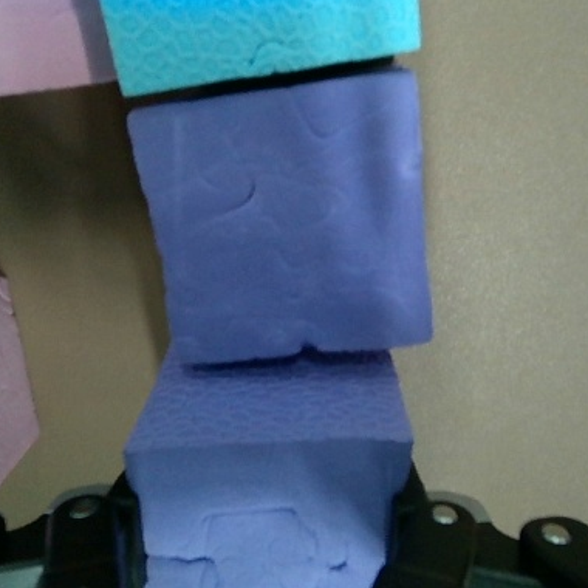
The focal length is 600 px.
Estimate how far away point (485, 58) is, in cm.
16.6
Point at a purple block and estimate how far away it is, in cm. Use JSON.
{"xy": [285, 197], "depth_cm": 12.6}
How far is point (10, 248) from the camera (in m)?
0.191
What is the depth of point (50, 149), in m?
0.181
